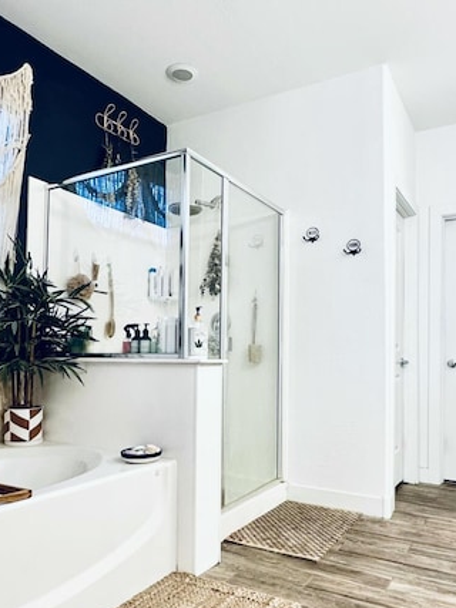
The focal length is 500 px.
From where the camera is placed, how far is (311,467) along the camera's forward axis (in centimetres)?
324

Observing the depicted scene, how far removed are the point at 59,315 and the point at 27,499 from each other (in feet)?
4.71

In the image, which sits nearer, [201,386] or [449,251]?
[201,386]

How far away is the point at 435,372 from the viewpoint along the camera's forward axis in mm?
3859

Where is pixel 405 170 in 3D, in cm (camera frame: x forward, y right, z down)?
(373, 130, -95)

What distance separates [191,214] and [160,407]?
103 centimetres

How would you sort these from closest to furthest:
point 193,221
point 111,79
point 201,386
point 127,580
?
point 127,580
point 201,386
point 193,221
point 111,79

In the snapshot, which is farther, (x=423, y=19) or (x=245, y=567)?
(x=423, y=19)

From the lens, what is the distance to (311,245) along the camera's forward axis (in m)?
3.40

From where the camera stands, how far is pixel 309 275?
3.39m

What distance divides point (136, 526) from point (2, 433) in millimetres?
1045

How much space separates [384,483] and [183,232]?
6.31 feet

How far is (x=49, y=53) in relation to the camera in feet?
10.2

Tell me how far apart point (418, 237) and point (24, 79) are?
9.70 ft

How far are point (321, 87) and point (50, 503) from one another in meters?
3.05

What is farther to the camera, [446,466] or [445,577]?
[446,466]

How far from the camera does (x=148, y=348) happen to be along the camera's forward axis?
8.54ft

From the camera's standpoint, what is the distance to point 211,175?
2.90m

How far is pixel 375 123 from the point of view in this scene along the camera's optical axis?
3240mm

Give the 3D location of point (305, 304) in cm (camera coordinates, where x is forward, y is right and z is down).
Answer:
(339, 53, 2)

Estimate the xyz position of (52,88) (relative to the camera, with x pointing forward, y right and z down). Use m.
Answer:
(3.12, -1.05, -1.26)

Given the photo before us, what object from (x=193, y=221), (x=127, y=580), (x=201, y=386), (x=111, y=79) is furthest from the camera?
(x=111, y=79)

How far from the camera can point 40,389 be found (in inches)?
112
